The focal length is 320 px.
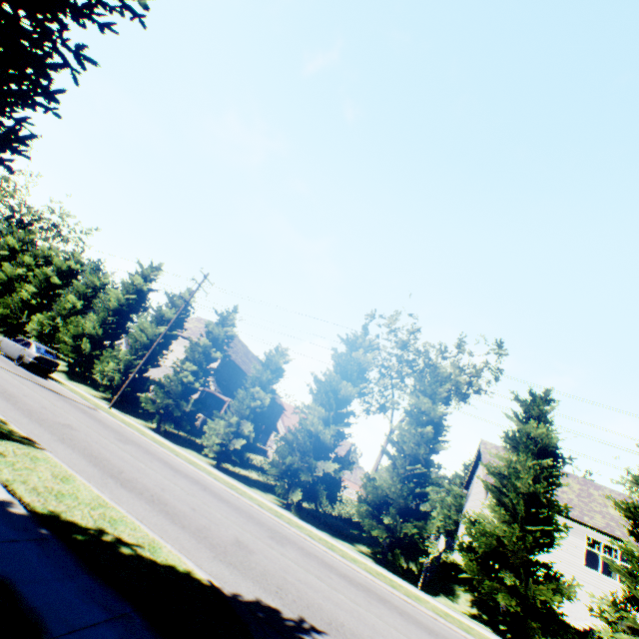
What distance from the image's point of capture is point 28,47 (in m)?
4.30

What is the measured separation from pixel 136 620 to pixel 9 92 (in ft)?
22.3

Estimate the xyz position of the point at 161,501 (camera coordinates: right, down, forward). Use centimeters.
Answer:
(-430, 495, 869)

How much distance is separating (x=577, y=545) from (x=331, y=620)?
986 inches

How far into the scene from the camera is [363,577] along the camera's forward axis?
38.9 feet

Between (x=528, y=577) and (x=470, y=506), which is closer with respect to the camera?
(x=528, y=577)

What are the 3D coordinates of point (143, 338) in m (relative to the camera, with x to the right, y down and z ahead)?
(-13.95, 1.54, 25.30)

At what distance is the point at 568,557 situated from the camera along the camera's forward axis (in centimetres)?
2181

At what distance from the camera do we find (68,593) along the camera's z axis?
3.64 meters

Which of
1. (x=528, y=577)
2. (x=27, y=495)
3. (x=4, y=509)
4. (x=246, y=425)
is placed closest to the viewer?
(x=4, y=509)

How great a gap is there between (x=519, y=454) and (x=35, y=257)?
4839cm

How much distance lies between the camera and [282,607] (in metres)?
6.15

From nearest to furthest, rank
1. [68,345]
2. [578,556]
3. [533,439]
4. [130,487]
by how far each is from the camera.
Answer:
[130,487] < [533,439] < [578,556] < [68,345]

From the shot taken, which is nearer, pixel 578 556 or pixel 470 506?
pixel 578 556

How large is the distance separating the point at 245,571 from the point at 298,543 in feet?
18.7

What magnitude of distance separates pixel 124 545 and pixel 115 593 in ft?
4.63

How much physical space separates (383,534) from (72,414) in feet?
50.2

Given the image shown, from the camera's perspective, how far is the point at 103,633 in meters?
3.35

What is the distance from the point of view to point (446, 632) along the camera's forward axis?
33.7ft

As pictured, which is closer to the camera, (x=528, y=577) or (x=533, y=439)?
(x=528, y=577)

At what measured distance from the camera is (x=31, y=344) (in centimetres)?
2103

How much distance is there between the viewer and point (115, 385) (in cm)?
2567

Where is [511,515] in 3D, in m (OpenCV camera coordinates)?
(9.49, 9.69, 15.77)
